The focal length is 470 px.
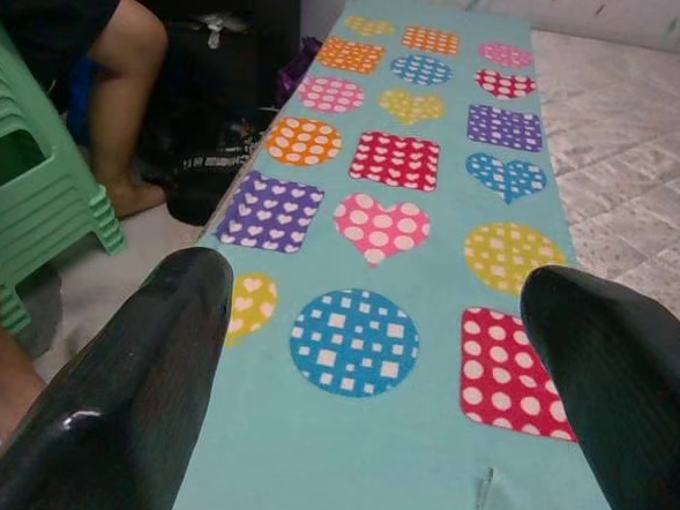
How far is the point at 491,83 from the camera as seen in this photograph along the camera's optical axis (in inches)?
36.75

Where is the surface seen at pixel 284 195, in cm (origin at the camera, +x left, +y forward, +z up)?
(7.4, 63.2, 8.0)

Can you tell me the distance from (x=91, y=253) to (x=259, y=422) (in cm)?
82.0

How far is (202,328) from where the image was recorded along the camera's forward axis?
0.081m

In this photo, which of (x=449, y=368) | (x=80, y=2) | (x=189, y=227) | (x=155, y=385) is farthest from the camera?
(x=189, y=227)

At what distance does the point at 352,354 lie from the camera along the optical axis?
0.464 meters

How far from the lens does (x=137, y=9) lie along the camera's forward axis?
865 mm

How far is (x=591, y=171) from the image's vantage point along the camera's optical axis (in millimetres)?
748

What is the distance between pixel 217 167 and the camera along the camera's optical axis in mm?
1086

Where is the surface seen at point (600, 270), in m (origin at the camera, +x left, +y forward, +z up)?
(-0.331, 0.584, -0.020)

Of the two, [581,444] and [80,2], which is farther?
[80,2]

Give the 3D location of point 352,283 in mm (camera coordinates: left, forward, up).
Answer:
(-15, 531, -32)

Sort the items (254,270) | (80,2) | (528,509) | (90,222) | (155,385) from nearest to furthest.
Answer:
1. (155,385)
2. (528,509)
3. (254,270)
4. (80,2)
5. (90,222)

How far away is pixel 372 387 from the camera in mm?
441

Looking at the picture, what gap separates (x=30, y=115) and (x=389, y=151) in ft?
2.056

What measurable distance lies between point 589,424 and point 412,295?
449mm

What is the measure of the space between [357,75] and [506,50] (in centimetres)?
40.6

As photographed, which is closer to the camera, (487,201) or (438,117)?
(487,201)

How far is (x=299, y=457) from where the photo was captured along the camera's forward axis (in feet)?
1.278

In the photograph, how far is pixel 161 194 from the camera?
3.841ft

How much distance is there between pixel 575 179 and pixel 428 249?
0.321 meters

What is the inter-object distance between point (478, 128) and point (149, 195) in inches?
31.03

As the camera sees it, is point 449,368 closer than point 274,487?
No
